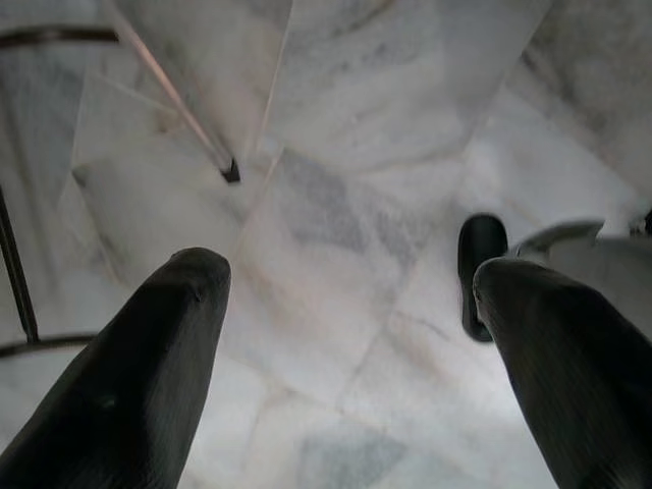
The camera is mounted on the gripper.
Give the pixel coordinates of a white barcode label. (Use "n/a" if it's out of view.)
n/a
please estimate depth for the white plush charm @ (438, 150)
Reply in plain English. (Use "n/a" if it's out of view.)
n/a
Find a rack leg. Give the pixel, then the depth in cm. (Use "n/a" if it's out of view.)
(173, 96), 62.2 cm
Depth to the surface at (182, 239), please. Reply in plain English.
The depth of the surface at (182, 239) is 65.7 cm.
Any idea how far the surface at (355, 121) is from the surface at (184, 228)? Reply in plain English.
Measured point to point, the surface at (355, 121) and the surface at (184, 228) are 31.3 cm apart.
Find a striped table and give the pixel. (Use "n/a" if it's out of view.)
n/a
